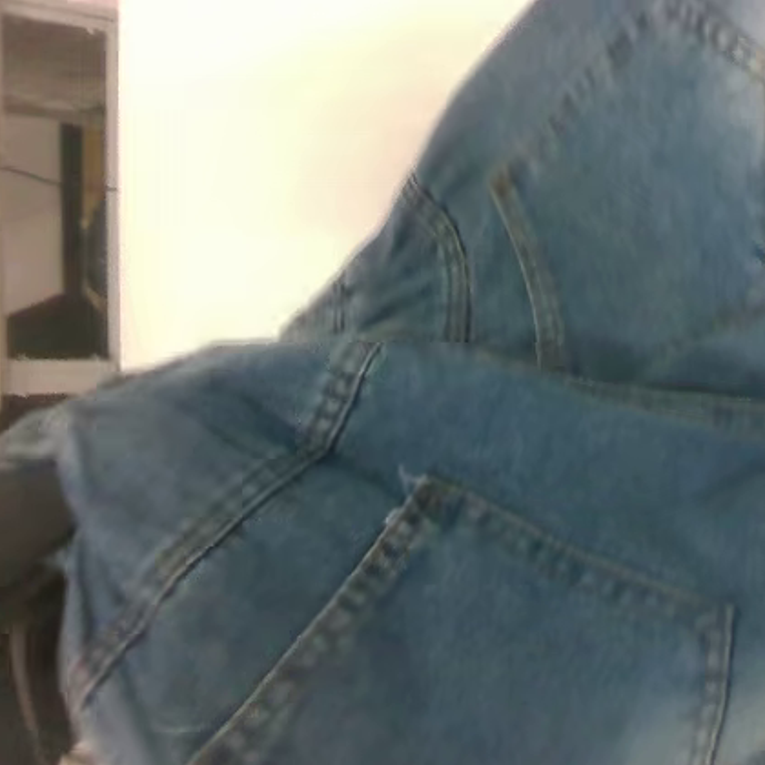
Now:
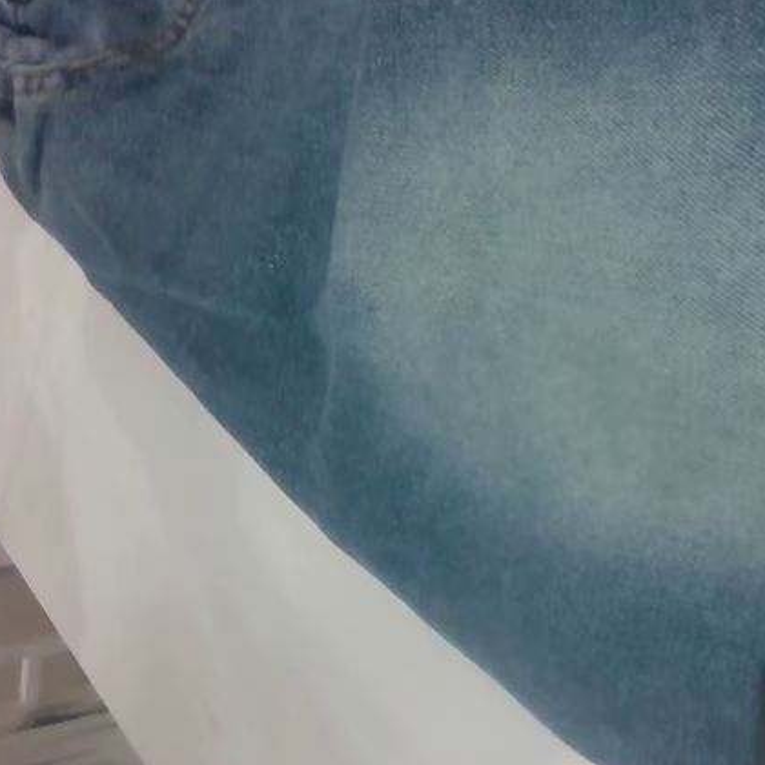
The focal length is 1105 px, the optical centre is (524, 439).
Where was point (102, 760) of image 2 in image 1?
out of view
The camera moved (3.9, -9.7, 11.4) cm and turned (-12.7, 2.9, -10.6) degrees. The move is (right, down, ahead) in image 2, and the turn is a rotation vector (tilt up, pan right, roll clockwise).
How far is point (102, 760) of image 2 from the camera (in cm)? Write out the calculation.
Match in image 1: out of view, so can't triangulate
Depth ≈ 132.0 cm
